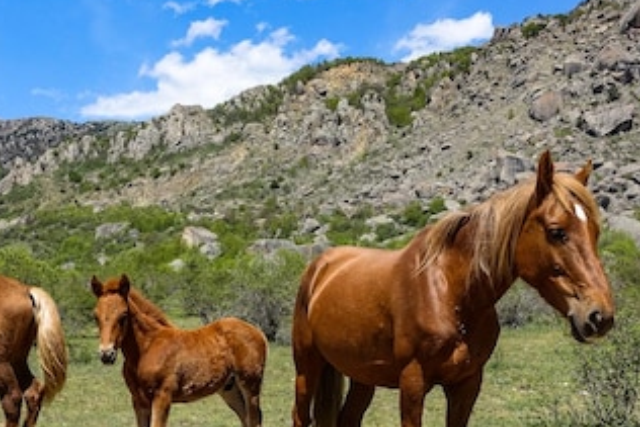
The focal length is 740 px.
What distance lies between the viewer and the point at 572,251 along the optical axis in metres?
5.37

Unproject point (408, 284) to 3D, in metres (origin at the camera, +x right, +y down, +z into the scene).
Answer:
(0.76, 0.61, 6.38)

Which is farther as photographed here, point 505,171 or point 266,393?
point 505,171

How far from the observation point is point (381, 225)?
66.9m

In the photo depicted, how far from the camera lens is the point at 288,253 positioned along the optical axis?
46.6 metres

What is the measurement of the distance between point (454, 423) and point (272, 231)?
71.0 meters

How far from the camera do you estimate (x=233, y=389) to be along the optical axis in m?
8.63

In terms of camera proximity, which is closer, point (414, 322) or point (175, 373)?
point (414, 322)

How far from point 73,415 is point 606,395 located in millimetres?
10323

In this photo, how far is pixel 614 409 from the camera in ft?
42.5

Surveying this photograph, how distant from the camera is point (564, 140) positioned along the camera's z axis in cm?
7431

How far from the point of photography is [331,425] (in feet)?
25.7

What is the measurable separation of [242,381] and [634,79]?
80.6 metres

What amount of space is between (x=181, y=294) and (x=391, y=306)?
3823cm

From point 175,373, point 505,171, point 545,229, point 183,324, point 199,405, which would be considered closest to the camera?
point 545,229

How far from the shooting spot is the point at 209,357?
8121mm

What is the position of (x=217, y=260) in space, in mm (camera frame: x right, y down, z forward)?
(-8668, 3996, 62875)

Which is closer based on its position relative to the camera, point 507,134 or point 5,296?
point 5,296

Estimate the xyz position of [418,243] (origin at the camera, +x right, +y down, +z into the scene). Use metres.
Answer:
(0.87, 0.27, 6.58)

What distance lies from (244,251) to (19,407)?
175 ft

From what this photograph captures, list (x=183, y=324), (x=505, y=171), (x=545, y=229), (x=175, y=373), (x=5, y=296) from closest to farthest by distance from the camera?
(x=545, y=229) → (x=175, y=373) → (x=5, y=296) → (x=183, y=324) → (x=505, y=171)

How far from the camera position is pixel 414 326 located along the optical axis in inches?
243

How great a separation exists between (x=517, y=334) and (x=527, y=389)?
13944 millimetres
